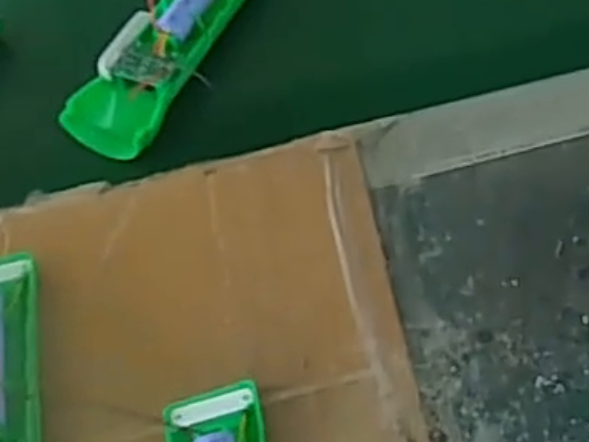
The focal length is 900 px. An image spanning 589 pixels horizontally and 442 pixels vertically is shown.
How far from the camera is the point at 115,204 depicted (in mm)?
503

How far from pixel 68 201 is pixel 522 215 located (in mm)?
240

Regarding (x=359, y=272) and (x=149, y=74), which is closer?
(x=359, y=272)

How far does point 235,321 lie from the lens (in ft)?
1.515

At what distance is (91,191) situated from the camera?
51.0cm

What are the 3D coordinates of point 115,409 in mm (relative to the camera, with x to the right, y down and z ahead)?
(-80, 87, 458)

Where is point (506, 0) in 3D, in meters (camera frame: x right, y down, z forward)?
(0.189, -0.196, 0.774)

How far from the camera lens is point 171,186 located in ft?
1.640

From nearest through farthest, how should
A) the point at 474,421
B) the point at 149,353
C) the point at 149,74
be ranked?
1. the point at 474,421
2. the point at 149,353
3. the point at 149,74

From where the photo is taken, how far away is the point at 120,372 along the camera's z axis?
46.5cm

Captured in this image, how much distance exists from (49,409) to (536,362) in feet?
0.761

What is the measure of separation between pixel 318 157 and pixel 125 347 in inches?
5.33

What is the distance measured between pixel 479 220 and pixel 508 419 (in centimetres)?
10.5

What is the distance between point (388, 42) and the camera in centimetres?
82.1

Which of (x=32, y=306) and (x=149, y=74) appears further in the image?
(x=149, y=74)

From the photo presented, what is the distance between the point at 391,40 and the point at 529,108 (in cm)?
35.0

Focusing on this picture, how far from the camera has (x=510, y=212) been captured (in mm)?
465

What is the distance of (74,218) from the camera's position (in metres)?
0.503

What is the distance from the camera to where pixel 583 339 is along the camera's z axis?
1.403 ft

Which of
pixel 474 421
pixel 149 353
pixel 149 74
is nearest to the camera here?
pixel 474 421

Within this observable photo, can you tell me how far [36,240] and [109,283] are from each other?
0.047 m

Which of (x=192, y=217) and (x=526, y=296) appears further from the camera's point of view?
(x=192, y=217)

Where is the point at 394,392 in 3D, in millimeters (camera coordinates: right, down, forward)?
(49, 80, 429)
